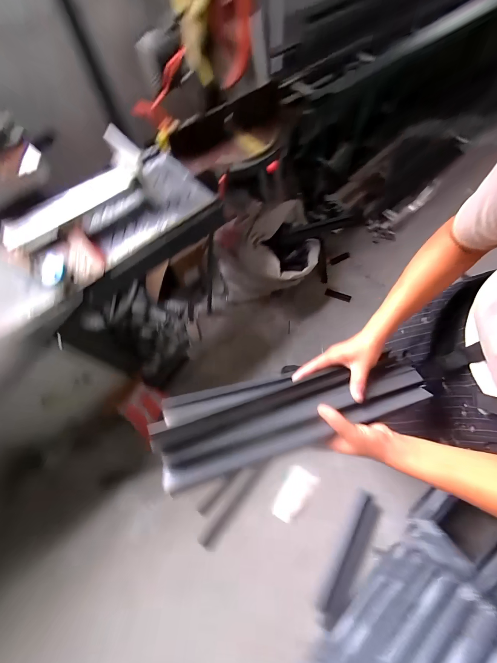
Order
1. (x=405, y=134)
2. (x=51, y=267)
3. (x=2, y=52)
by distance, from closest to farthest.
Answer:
(x=51, y=267) < (x=2, y=52) < (x=405, y=134)

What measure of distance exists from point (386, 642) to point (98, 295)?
5.274ft

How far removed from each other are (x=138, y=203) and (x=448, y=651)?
1426 millimetres

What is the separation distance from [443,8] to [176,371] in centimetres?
251.2

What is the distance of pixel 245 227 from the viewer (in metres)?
1.27

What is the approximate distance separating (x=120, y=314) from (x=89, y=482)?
785 mm

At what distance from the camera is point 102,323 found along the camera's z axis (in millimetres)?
1217

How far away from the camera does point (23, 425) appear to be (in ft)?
3.31

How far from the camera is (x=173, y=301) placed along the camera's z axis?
1358 mm

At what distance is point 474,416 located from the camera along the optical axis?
43.4 centimetres

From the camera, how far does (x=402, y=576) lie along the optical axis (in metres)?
0.84

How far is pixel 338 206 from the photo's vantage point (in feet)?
5.22

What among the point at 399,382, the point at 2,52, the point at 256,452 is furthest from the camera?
the point at 2,52

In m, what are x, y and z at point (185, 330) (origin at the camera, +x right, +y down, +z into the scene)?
(-0.358, -0.005, 1.375)

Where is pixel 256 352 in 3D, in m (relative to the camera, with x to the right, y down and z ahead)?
(0.044, 0.119, 1.377)

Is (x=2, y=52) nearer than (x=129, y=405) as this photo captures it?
Yes

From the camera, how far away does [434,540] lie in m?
0.91

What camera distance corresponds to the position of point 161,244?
774mm

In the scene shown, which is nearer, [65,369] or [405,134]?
[65,369]

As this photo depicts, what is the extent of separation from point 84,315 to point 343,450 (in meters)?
1.24

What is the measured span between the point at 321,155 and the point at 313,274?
0.92 m

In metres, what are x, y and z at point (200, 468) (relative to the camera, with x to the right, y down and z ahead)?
(-0.068, 0.193, 0.342)

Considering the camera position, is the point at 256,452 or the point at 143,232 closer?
the point at 256,452
